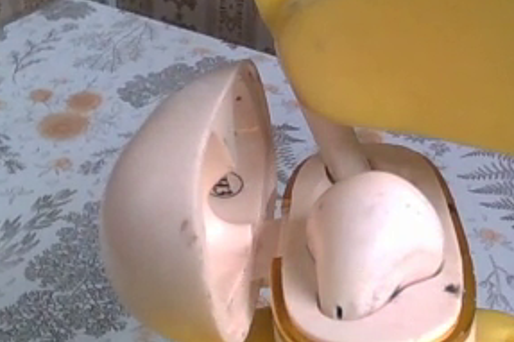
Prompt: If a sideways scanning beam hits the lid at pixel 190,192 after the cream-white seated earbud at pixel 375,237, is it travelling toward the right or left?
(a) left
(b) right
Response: a

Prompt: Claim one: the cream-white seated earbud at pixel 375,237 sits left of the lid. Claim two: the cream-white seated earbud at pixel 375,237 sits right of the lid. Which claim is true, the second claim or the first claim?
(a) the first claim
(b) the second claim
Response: b

